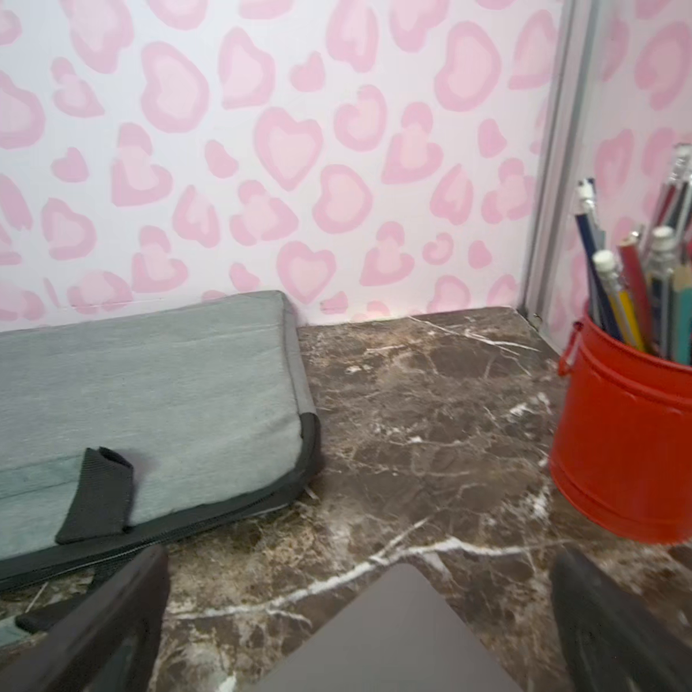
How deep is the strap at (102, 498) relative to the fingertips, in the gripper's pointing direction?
Around 11.0cm to go.
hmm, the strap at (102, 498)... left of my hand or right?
The answer is left.
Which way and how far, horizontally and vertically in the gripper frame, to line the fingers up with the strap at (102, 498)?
Shift 15.8cm to the left and 9.5cm down.
